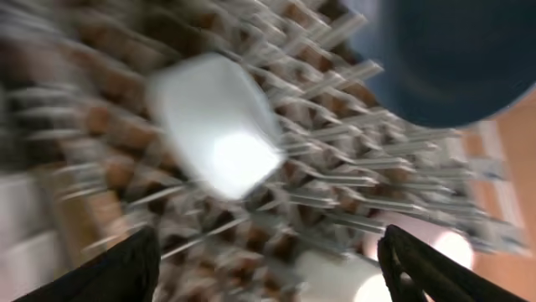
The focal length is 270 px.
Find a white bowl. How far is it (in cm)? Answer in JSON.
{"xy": [219, 126], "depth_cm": 17.5}
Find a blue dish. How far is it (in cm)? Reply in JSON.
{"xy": [444, 50], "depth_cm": 24.6}
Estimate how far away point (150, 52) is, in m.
0.262
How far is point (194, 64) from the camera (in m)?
0.187
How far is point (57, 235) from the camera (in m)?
0.201
